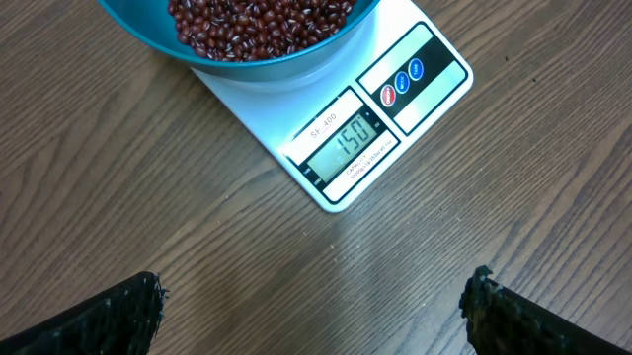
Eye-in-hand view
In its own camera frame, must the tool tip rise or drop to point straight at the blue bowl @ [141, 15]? Go up.
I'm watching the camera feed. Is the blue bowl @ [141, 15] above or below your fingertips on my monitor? The blue bowl @ [141, 15] appears above the fingertips in the 2D image.
